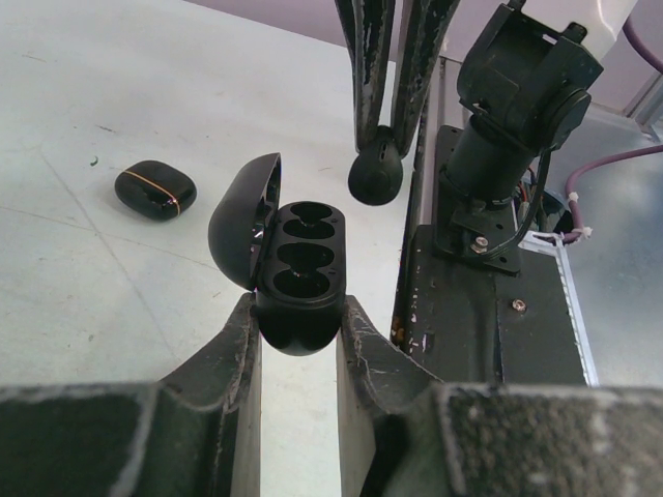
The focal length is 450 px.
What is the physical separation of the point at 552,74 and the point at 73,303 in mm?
333

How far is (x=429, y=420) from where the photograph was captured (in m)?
0.041

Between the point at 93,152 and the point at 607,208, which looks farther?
the point at 607,208

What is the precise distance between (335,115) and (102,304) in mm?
311

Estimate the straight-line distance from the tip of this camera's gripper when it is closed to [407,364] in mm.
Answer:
65

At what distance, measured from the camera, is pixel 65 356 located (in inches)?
9.18

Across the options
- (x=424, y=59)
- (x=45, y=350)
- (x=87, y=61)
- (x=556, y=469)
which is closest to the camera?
(x=556, y=469)

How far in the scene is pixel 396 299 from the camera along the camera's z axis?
31.8cm

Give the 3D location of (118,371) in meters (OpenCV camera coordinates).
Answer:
(-0.115, 0.066, 0.235)

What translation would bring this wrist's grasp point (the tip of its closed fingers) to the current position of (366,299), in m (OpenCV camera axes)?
(0.032, 0.017, 0.159)

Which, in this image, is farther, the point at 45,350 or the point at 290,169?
the point at 290,169

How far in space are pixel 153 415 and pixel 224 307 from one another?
247 millimetres

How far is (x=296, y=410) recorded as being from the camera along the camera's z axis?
0.796 feet

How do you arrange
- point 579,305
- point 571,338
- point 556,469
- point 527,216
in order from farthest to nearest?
point 527,216 > point 579,305 > point 571,338 > point 556,469

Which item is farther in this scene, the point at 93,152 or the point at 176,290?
the point at 93,152

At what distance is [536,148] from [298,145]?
0.667ft

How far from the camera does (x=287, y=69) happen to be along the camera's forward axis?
1.722 feet

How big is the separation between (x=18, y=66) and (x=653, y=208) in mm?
653

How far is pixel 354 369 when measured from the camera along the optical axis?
0.086m

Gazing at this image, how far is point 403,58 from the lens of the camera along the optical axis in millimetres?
116

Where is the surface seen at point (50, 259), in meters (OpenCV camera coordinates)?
(-0.178, 0.007, 0.273)

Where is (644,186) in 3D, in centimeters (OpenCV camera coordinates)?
(34.8, -6.9, 50.4)

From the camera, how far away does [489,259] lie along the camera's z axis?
1.147 ft

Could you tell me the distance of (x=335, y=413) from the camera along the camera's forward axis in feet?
0.808

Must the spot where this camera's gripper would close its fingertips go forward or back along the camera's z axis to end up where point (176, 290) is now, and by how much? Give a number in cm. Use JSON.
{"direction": "forward", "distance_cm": 12.9}

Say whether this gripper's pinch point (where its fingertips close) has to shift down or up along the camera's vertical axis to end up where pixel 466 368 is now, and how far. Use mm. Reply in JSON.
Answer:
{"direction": "down", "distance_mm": 58}

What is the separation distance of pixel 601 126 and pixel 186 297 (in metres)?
0.577
